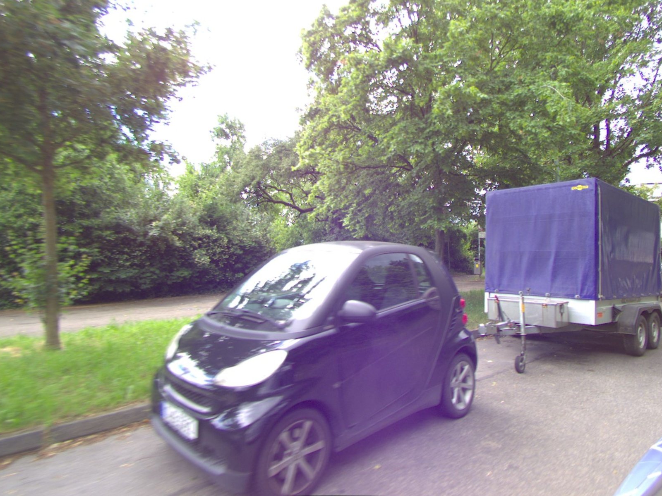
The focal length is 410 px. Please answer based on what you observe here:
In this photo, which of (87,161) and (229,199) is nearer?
(87,161)

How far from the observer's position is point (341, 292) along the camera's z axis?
14.2 feet

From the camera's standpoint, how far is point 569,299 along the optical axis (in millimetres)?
5448

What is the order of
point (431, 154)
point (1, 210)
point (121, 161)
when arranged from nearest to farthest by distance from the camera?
point (121, 161)
point (431, 154)
point (1, 210)

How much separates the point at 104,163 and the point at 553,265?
6.57 meters

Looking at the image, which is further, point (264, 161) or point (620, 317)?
point (264, 161)

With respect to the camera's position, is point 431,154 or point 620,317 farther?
point 431,154

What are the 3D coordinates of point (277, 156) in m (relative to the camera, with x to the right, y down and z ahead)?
(-2.35, -3.89, 18.01)

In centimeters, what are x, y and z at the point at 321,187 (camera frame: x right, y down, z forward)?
(-22, -135, 943)

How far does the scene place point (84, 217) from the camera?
12140mm

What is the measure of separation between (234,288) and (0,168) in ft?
13.1

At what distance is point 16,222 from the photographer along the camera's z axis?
10.6 meters

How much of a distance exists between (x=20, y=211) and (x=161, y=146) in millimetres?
7018

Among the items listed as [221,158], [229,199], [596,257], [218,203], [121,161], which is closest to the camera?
[596,257]

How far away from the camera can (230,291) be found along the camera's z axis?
3.57 meters

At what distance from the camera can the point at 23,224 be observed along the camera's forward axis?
10.7 metres

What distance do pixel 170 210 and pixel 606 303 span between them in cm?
1367

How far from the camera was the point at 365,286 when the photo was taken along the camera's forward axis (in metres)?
4.69

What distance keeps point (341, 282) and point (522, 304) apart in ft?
8.48

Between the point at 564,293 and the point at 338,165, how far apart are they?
507 centimetres

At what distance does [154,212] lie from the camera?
14.1 metres

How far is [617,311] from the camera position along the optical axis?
18.5 ft

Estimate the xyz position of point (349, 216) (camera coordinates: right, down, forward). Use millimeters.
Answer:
(570, -927, 12427)
